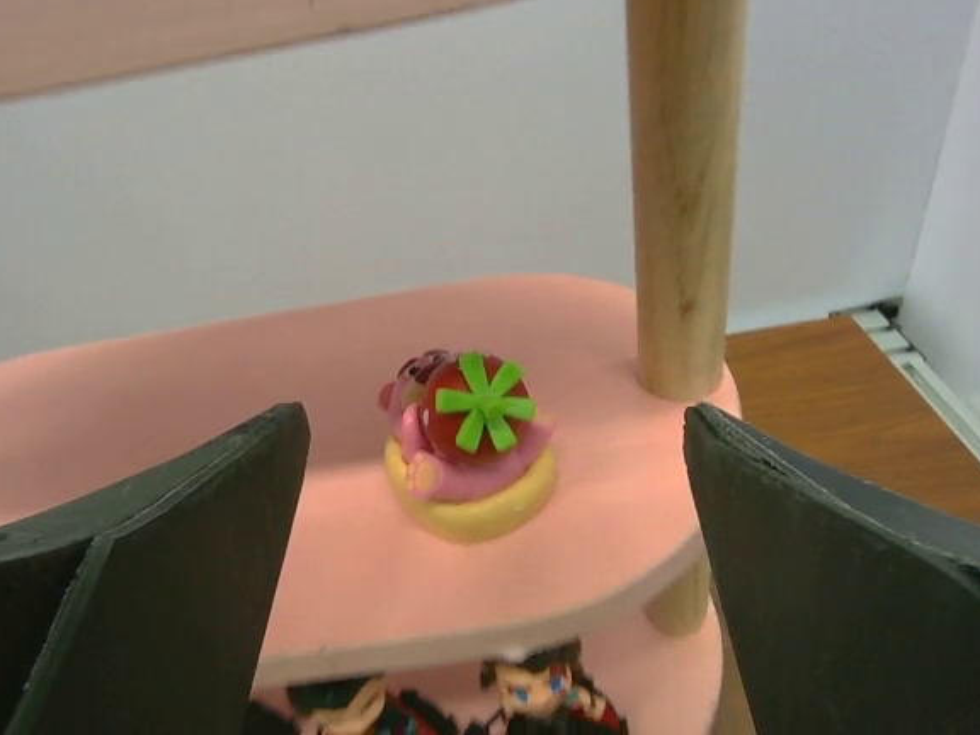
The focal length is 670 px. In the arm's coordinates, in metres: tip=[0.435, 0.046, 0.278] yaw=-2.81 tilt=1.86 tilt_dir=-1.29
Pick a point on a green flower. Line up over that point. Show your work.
Green flower: pixel (489, 402)
Going straight down, the gripper lands at: (534, 595)
Error right in the picture ≈ -0.003 m
Error up in the picture ≈ 0.024 m
Picture right, in the arm's axes = (cos(yaw), sin(yaw)) = (cos(-2.81), sin(-2.81)) = (-0.946, -0.326)
Picture up, in the arm's axes = (-sin(yaw), cos(yaw)) = (0.326, -0.946)
Move = error right * picture right + error up * picture up = -0.003 * (-0.946, -0.326) + 0.024 * (0.326, -0.946) = (0.011, -0.022) m
New position = tip + move = (0.435, 0.046) + (0.011, -0.022) = (0.446, 0.024) m
Length of the move = sqrt(0.011^2 + (-0.022)^2) = 0.025 m
Already lined up (within 0.02 m)? 0.025 >= 0.02, so no
